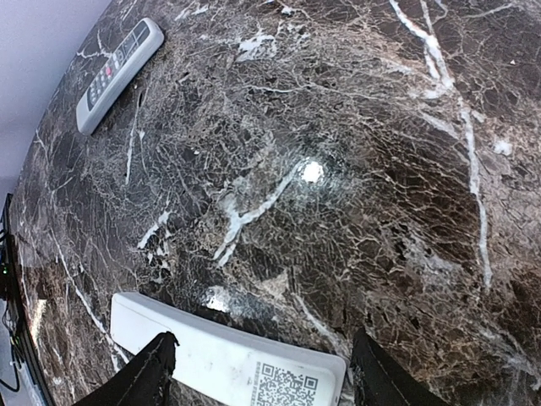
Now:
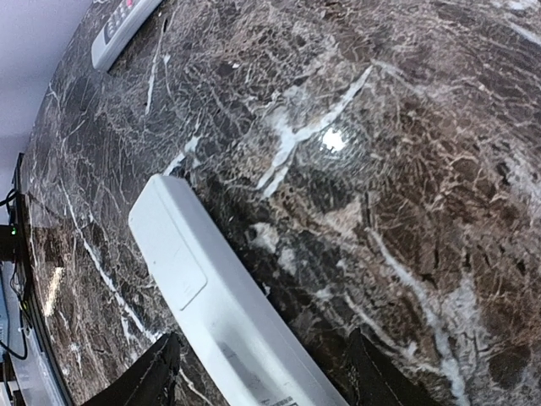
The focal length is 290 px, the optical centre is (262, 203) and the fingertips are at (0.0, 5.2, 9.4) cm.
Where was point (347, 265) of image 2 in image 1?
[279, 319]
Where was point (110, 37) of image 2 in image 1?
[93, 104]
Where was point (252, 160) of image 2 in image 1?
[209, 236]
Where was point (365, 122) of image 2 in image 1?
[292, 210]
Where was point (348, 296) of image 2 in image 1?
[281, 342]
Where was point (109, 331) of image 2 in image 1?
[101, 367]
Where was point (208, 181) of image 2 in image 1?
[177, 250]
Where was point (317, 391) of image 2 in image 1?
out of view
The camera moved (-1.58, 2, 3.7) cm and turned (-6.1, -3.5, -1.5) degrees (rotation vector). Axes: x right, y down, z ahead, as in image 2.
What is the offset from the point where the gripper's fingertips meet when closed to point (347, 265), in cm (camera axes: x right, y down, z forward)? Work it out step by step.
Same point in image 1: (279, 319)
Lens distortion: small
With the camera's turn undone = (279, 319) rotated by (6.1, 3.5, 1.5) degrees = (293, 286)
Shift in x = 293 - 347 = -54 px
Pixels from centre = 293 - 262 = 31 px
Depth = (focal length * move right - pixels from centre * move ahead) / shift = (290 * (-1.58) - 31 * 3.7) / (-54) = (-458.2 - 114.7) / (-54) = -572.9 / (-54) = 10.6 cm
Right of the camera: about 3.2 cm
Down from the camera: about 2.4 cm
Offset = (right, down, depth) - fingertips = (3.2, 2.4, 10.6) - (0.0, 5.2, 9.4) = (3.2, -2.8, 1.2) cm
Between the fingers? no
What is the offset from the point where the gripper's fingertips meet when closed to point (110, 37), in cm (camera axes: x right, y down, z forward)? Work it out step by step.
Same point in image 1: (93, 104)
Lens distortion: too large to triangulate
Depth by eye: about 20.7 cm
Right of the camera: about -13.7 cm
Down from the camera: about -15.0 cm
Offset = (right, down, depth) - fingertips = (-13.7, -15.0, 20.7) - (0.0, 5.2, 9.4) = (-13.7, -20.2, 11.3) cm
Between the fingers? no
